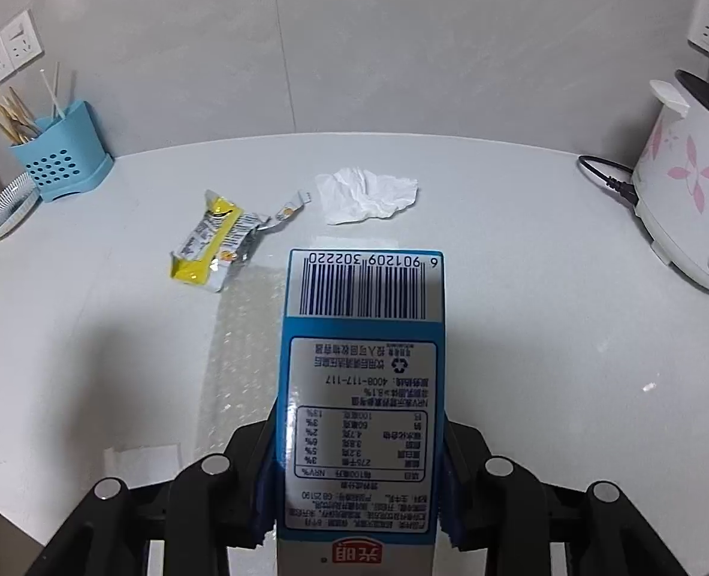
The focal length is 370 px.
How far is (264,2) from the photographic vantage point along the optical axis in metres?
0.324

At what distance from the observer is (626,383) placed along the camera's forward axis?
255 millimetres

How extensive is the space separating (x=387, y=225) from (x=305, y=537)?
323mm

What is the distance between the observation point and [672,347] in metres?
0.269

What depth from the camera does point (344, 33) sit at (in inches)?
14.06

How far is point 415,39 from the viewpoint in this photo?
0.355 meters

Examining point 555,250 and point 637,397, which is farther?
point 555,250

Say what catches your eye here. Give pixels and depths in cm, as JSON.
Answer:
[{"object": "white table", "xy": [531, 286], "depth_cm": 31.9}]

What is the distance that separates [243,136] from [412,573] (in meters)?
0.539

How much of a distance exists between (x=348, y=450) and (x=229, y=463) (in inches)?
1.14

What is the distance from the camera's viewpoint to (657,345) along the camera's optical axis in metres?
0.272

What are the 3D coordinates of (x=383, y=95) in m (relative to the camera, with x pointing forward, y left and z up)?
(0.424, -0.036, 0.245)

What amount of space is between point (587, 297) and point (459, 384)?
165mm

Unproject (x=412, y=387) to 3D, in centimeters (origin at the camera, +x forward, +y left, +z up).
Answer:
(8.8, -1.4, -2.4)

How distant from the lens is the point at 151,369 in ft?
0.946

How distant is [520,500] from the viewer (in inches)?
2.39

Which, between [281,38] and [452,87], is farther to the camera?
[452,87]

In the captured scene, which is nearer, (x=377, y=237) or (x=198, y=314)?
(x=198, y=314)
